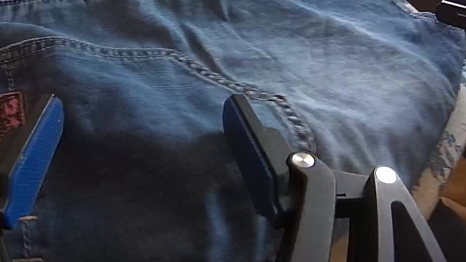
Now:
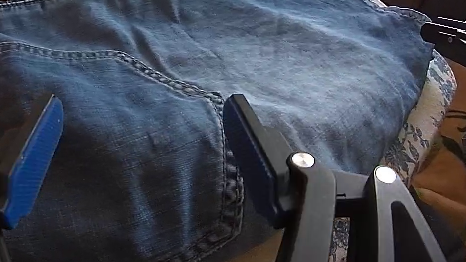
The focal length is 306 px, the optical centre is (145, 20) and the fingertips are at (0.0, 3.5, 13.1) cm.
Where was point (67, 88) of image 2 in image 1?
[126, 90]
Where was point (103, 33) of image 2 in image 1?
[152, 30]
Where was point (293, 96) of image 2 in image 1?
[353, 100]
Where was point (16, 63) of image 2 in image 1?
[63, 61]
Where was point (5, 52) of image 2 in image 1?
[49, 48]
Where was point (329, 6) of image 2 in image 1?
[367, 10]
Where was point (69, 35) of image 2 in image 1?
[116, 32]
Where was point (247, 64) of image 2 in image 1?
[302, 66]
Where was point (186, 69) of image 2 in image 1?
[241, 70]
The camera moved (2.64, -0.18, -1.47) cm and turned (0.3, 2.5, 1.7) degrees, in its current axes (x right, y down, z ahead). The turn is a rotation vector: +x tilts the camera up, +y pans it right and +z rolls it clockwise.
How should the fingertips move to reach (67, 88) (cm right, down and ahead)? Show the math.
Same point in image 1: (126, 90)
Lens distortion: small
Without the rotation = (126, 90) rotated by (-0.3, -2.5, -1.7) degrees = (115, 93)
Parallax in x = 115 - 67 = 48 px
Pixels from centre = 115 - 145 = -30 px
Depth = (focal length · move right - pixels from centre · move ahead) / parallax = (306 · 2.64 - (-30) · (-1.47)) / 48 = (807.84 - 44.1) / 48 = 763.74 / 48 = 15.9 cm
Right of the camera ≈ -4.2 cm
Down from the camera ≈ 3.7 cm
Offset = (right, down, depth) - fingertips = (-4.2, 3.7, 15.9) - (0.0, 3.5, 13.1) = (-4.2, 0.2, 2.8) cm
Between the fingers? no
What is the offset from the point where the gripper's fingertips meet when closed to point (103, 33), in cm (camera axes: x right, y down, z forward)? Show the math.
Same point in image 1: (152, 30)
Lens distortion: small
Without the rotation = (152, 30) rotated by (-0.3, -2.5, -1.7) degrees = (139, 32)
Parallax in x = 139 - 103 = 36 px
Pixels from centre = 139 - 145 = -6 px
Depth = (focal length · move right - pixels from centre · move ahead) / parallax = (306 · 2.64 - (-6) · (-1.47)) / 36 = (807.84 - 8.82) / 36 = 799.02 / 36 = 22.2 cm
Right of the camera = (x - centre x) · depth / focal length = (103 - 145) · 22.2 / 306 = -3.0 cm
Down from the camera = (y - centre y) · depth / focal length = (33 - 20) · 22.2 / 306 = 0.9 cm
Offset = (right, down, depth) - fingertips = (-3.0, 0.9, 22.2) - (0.0, 3.5, 13.1) = (-3.0, -2.6, 9.1) cm
Between the fingers? no
